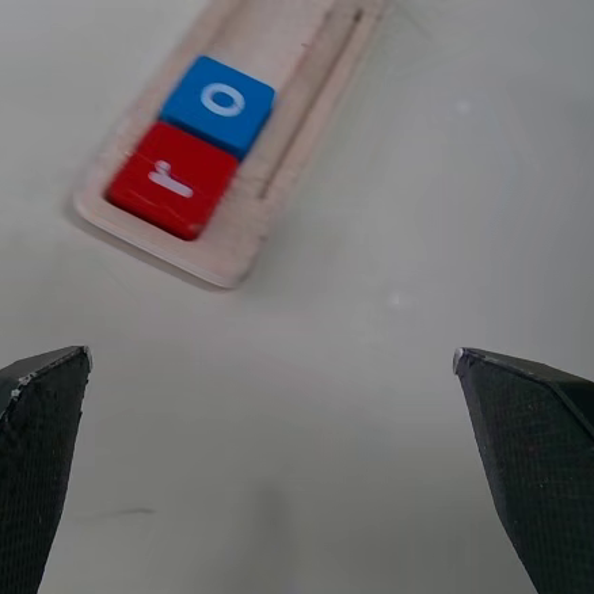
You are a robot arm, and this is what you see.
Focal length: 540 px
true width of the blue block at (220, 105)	1.2 inches
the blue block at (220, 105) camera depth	7.0 inches
